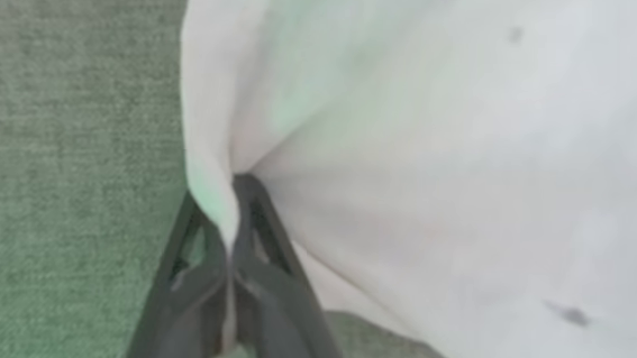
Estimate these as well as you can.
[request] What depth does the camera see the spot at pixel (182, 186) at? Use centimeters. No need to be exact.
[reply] I'd estimate 9 cm.
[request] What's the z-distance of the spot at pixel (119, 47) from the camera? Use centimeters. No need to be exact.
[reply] It's roughly 8 cm from the lens.
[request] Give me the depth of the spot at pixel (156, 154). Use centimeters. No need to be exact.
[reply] Depth: 9 cm.
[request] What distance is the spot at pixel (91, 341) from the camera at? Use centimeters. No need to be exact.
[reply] 9 cm.
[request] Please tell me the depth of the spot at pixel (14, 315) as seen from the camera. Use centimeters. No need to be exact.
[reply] Around 9 cm.
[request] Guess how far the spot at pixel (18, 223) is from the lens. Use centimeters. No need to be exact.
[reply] It's 9 cm away.
